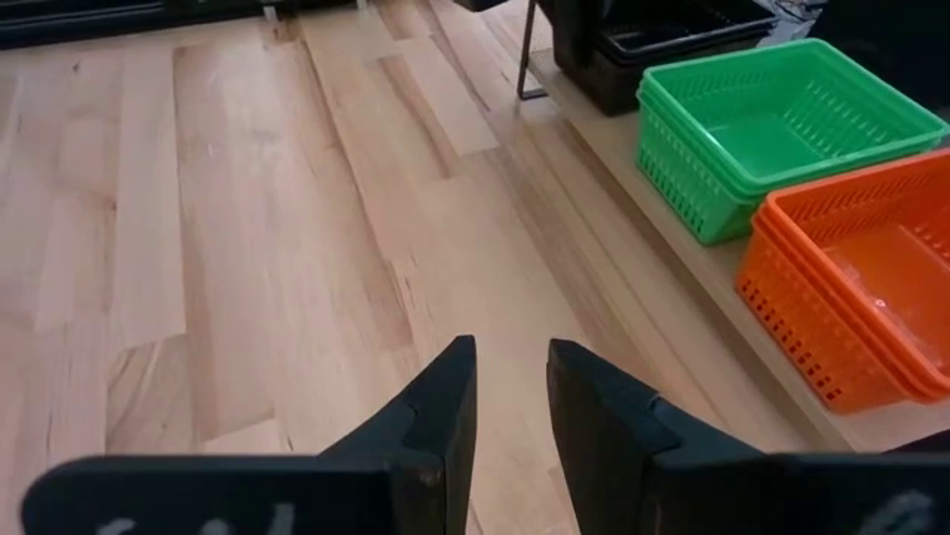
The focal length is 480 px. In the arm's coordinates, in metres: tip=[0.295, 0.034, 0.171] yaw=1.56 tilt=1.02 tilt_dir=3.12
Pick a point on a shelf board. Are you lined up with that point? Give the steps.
Shelf board: at (876, 430)
Where the gripper would land if lowered vertically: (486, 519)
Error right in the picture ≈ 0.204 m
Error up in the picture ≈ 0.035 m
Picture right, in the arm's axes = (cos(yaw), sin(yaw)) = (cos(1.56), sin(1.56)) = (0.011, 1.000)
Picture up, in the arm's axes = (-sin(yaw), cos(yaw)) = (-1.000, 0.011)
Move = error right × picture right + error up × picture up = 0.204 × (0.011, 1.000) + 0.035 × (-1.000, 0.011) = (-0.033, 0.204) m
Goal = tip + move = (0.295, 0.034) + (-0.033, 0.204) = (0.262, 0.238) m
Distance to move = √((-0.033)² + 0.204²) = 0.207 m
Lined up (within 0.02 m)? 0.207 ≥ 0.02, so no
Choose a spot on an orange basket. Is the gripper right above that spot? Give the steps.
Orange basket: at (842, 283)
Where the gripper would land if lowered vertically: (486, 519)
Error right in the picture ≈ 0.159 m
Error up in the picture ≈ 0.077 m
Picture right, in the arm's axes = (cos(yaw), sin(yaw)) = (cos(1.56), sin(1.56)) = (0.011, 1.000)
Picture up, in the arm's axes = (-sin(yaw), cos(yaw)) = (-1.000, 0.011)
Move = error right × picture right + error up × picture up = 0.159 × (0.011, 1.000) + 0.077 × (-1.000, 0.011) = (-0.075, 0.160) m
Goal = tip + move = (0.295, 0.034) + (-0.075, 0.160) = (0.220, 0.194) m
Distance to move = √((-0.075)² + 0.160²) = 0.177 m
Lined up (within 0.02 m)? 0.177 ≥ 0.02, so no
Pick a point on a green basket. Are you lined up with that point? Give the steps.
Green basket: at (769, 118)
Where the gripper would land if lowered vertically: (486, 519)
Error right in the picture ≈ 0.226 m
Error up in the picture ≈ 0.274 m
Picture right, in the arm's axes = (cos(yaw), sin(yaw)) = (cos(1.56), sin(1.56)) = (0.011, 1.000)
Picture up, in the arm's axes = (-sin(yaw), cos(yaw)) = (-1.000, 0.011)
Move = error right × picture right + error up × picture up = 0.226 × (0.011, 1.000) + 0.274 × (-1.000, 0.011) = (-0.272, 0.229) m
Goal = tip + move = (0.295, 0.034) + (-0.272, 0.229) = (0.023, 0.263) m
Distance to move = √((-0.272)² + 0.229²) = 0.356 m
Lined up (within 0.02 m)? 0.356 ≥ 0.02, so no
